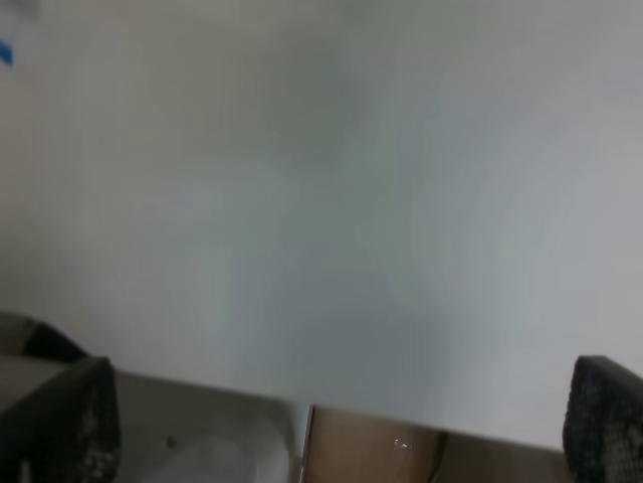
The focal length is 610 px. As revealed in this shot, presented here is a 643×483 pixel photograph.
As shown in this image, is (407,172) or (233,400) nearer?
(407,172)

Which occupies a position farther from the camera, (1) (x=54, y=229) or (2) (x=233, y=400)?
(2) (x=233, y=400)

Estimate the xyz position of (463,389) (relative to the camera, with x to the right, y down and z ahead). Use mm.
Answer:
(76, 80, 333)

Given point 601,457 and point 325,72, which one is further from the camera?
point 325,72

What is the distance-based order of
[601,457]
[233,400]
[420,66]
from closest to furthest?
[601,457] < [420,66] < [233,400]

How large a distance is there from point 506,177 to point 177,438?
370 mm

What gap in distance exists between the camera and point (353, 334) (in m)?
0.33

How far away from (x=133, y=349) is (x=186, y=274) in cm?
5.7

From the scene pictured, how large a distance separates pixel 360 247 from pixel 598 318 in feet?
0.41

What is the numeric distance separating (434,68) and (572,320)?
0.14 metres

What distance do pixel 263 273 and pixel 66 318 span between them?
0.379 feet

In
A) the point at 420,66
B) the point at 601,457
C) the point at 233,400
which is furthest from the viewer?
the point at 233,400

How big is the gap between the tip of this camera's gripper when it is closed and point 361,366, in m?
0.22

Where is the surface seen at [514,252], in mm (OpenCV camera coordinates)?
(95, 5, 307)

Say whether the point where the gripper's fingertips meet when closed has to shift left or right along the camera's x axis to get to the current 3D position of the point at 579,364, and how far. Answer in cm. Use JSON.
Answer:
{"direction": "right", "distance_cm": 4.4}

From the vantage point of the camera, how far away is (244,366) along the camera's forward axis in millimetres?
341

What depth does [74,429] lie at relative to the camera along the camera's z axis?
10.1cm

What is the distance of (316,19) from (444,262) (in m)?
0.13

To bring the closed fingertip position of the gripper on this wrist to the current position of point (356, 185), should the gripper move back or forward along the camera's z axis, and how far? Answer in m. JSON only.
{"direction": "forward", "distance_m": 0.184}

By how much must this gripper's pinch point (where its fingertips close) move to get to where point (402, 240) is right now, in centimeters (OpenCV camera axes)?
(3.7, -3.0, 19.0)

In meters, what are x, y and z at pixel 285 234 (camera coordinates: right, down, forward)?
(-0.020, -0.004, 0.316)

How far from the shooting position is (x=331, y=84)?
0.953ft

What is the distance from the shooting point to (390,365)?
33.3cm

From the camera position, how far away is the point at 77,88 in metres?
0.30

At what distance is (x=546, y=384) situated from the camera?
1.076 feet

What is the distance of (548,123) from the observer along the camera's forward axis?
0.29 m

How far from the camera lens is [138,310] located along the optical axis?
1.107 feet
